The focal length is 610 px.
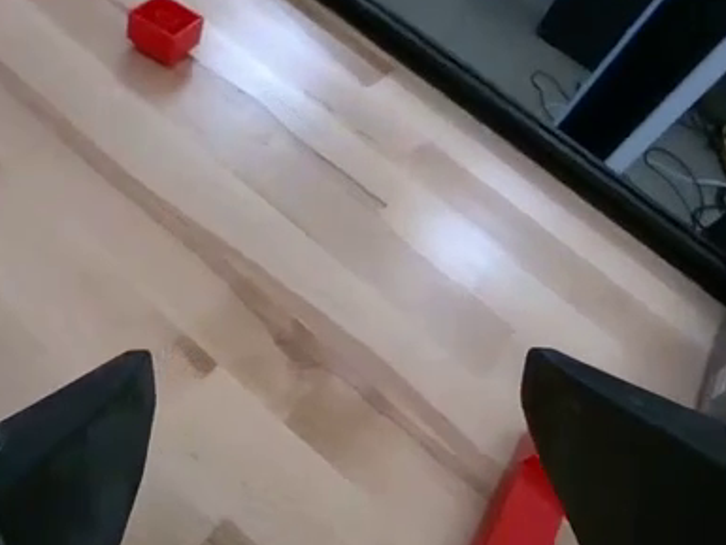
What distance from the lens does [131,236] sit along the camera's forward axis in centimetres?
27.7

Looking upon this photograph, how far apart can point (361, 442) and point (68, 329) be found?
0.13 meters

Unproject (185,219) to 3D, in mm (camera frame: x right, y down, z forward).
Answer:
(-87, -26, 294)

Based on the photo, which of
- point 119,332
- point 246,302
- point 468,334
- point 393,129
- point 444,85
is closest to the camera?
point 119,332

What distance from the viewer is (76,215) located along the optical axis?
272 mm

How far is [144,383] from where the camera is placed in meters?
0.09

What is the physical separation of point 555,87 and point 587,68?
10.99 inches

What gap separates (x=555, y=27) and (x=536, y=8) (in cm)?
24.1

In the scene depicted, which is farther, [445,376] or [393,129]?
[393,129]

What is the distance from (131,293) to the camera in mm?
260

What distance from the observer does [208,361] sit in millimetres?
257

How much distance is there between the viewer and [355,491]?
0.816 ft

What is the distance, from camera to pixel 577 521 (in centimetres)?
9.6

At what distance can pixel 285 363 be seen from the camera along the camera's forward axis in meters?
0.27

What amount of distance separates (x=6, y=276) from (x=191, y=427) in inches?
3.96

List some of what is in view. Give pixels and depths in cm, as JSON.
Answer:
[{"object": "red bar", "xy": [508, 544], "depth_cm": 24.5}, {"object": "lone red cube", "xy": [166, 27], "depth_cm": 34.9}]

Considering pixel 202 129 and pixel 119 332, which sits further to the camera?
pixel 202 129

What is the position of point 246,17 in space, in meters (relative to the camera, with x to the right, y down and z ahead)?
(-0.080, -0.173, 0.412)
